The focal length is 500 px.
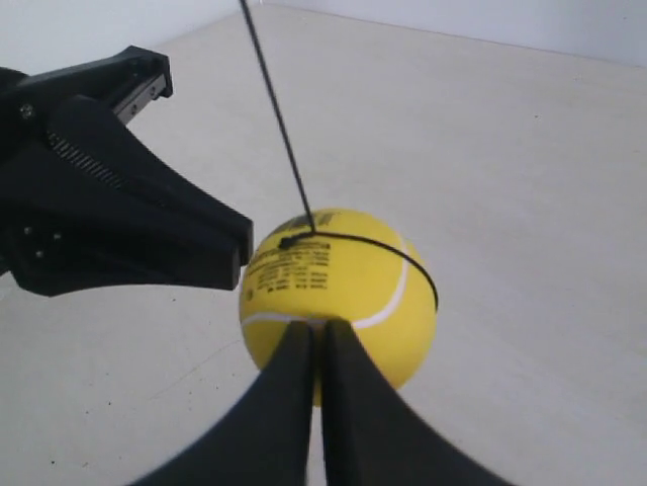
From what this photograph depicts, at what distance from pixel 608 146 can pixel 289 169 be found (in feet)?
0.92

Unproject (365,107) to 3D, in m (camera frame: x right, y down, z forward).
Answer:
(0.049, -0.130, 0.562)

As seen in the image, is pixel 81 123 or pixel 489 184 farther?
pixel 489 184

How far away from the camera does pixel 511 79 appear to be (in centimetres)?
55.0

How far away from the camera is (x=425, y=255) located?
36.1 centimetres

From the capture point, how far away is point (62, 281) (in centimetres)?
16.8

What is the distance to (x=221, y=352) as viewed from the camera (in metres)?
0.33

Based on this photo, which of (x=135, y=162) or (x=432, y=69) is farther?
(x=432, y=69)

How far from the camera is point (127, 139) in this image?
0.16 meters

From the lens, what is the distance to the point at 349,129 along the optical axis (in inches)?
20.89

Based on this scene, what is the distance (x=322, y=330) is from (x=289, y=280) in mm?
15

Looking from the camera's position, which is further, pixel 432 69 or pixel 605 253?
pixel 432 69

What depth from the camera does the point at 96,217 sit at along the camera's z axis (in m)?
0.15

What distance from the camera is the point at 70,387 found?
327 millimetres

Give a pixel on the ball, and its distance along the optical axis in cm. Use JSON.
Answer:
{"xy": [338, 299], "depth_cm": 11.4}

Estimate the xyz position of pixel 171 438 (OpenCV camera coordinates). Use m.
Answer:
(-0.085, 0.122, 0.285)

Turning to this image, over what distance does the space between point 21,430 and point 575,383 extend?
32.4cm

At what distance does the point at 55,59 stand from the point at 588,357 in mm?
820
